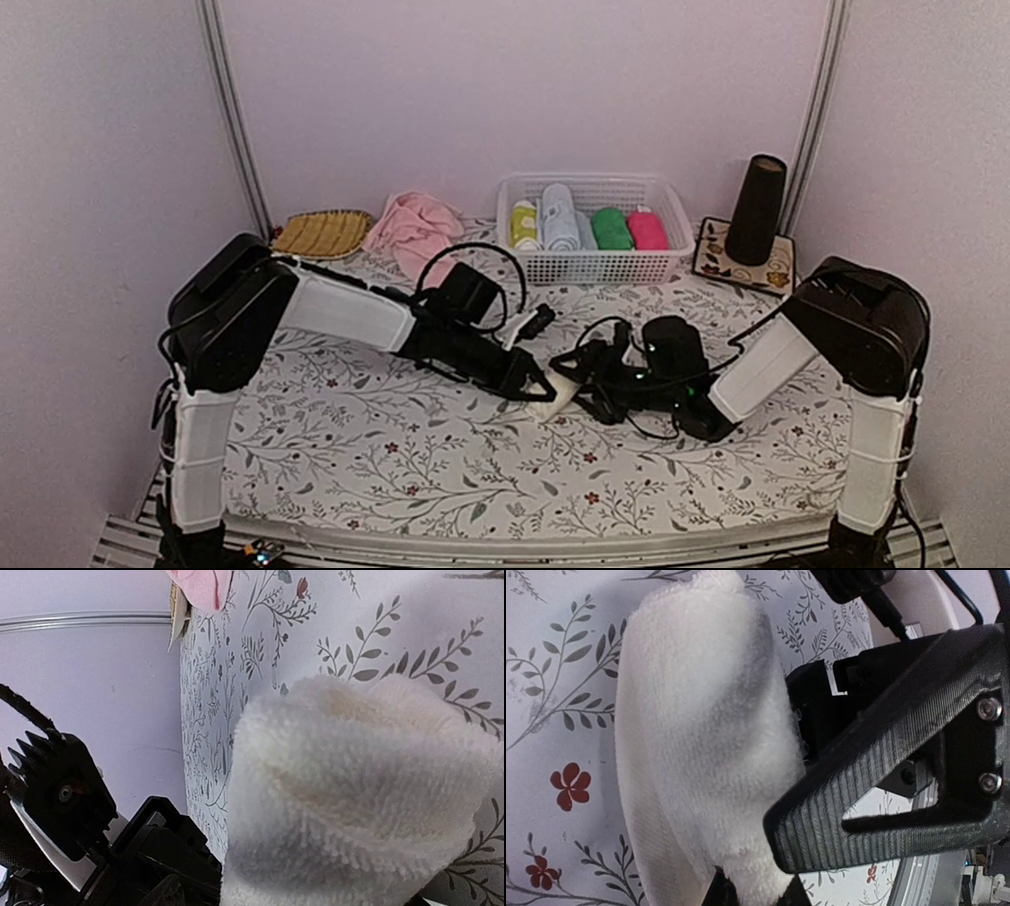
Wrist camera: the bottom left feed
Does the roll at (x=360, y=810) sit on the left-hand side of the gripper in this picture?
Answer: nope
